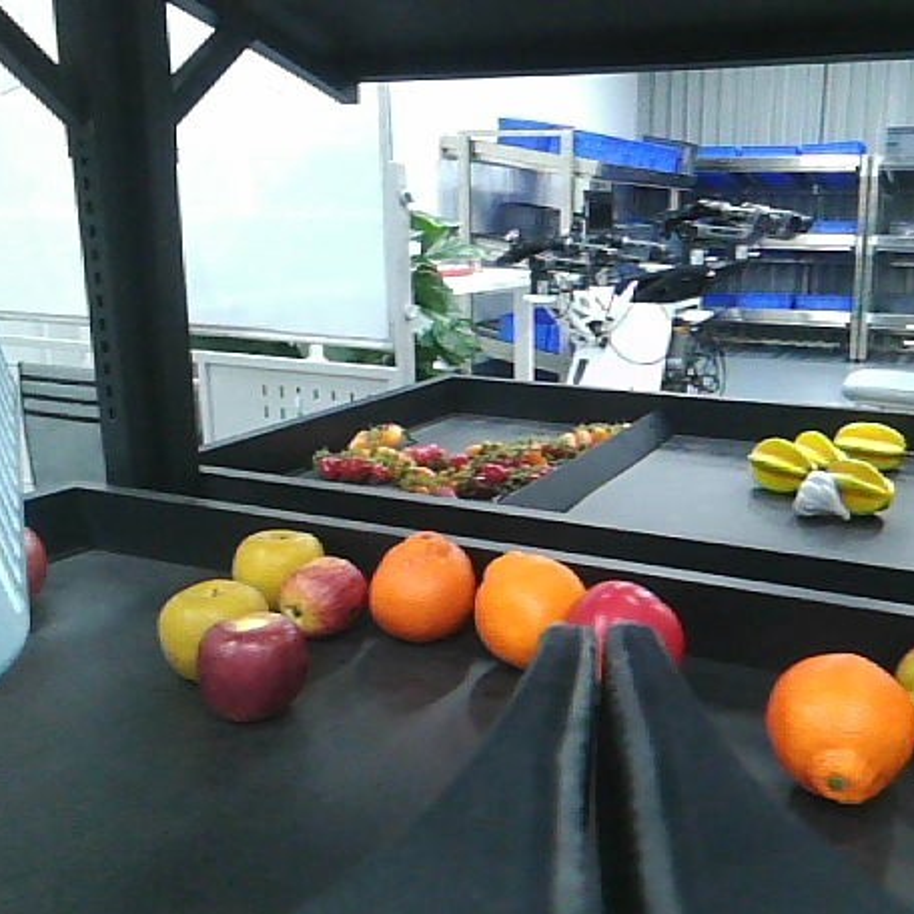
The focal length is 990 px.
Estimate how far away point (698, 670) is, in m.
0.838
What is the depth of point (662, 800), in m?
0.080
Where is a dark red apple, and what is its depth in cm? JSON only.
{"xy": [323, 596], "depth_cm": 86.3}
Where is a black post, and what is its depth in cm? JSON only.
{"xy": [113, 41], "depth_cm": 102.2}
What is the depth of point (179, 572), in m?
1.039
